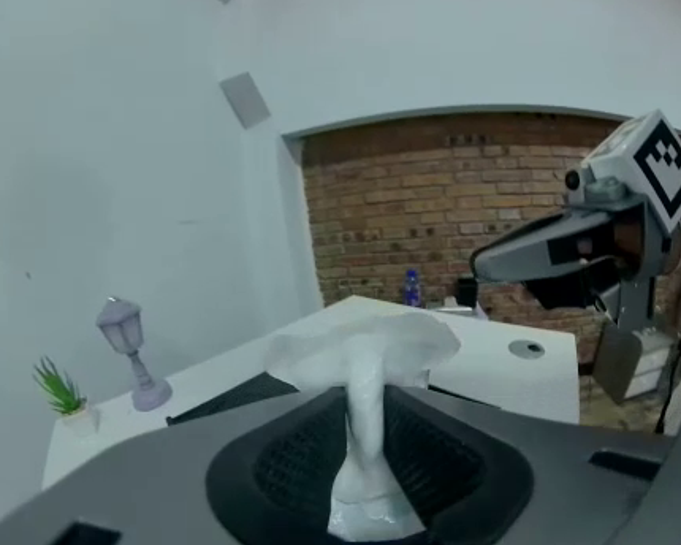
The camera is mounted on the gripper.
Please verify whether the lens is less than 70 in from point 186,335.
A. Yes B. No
A

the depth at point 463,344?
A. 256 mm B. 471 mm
B

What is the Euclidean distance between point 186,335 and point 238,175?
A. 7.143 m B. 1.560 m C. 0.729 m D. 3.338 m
C

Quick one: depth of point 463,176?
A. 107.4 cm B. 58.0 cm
A

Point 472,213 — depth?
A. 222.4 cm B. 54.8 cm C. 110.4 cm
C

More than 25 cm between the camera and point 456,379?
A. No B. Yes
B

